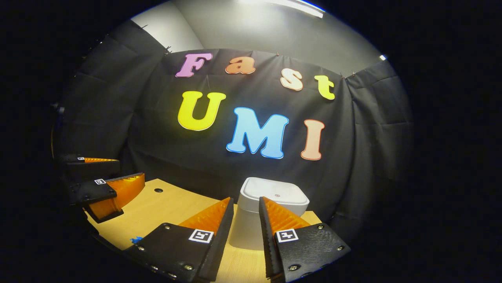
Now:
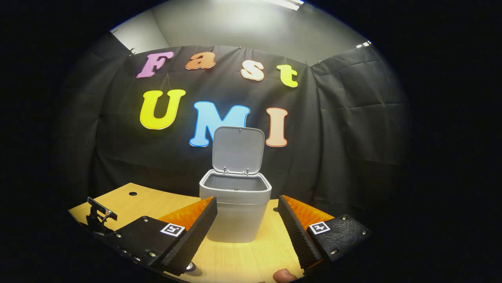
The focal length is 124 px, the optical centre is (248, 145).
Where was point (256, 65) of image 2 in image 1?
[295, 74]
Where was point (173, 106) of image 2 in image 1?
[213, 109]
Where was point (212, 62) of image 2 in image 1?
[252, 67]
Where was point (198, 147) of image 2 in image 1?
[235, 153]
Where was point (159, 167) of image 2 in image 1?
[190, 167]
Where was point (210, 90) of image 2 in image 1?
[250, 97]
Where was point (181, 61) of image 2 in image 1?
[220, 63]
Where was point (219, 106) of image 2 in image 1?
[259, 113]
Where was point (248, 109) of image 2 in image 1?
[287, 119]
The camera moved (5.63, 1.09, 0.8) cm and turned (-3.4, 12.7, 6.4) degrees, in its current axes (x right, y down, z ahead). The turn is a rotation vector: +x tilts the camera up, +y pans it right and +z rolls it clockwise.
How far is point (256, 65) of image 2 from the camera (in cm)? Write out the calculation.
Same point in image 1: (295, 74)
Lens distortion: too large to triangulate
Depth ≈ 80.5 cm
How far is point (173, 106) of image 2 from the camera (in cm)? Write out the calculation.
Same point in image 1: (213, 109)
Lens distortion: too large to triangulate
Depth ≈ 63.2 cm
